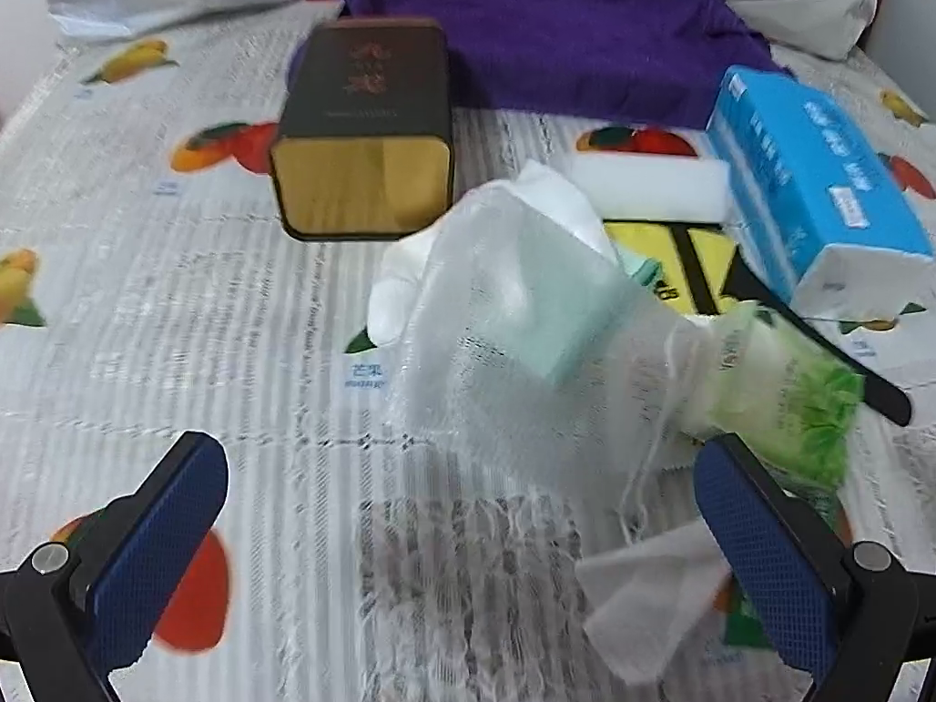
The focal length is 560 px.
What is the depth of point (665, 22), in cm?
45.0
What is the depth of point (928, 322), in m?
0.252
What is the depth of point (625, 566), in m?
0.173
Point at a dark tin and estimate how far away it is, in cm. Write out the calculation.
Pixel: (368, 132)
Opposite edges: (276, 129), (453, 126)
Size in the image = sqrt((453 - 276)^2 + (129 - 126)^2) = 177 px
True size: about 7.6 cm
Distance = focal length * true size / size in the image = 560 * 7.6 / 177 = 24.0 cm
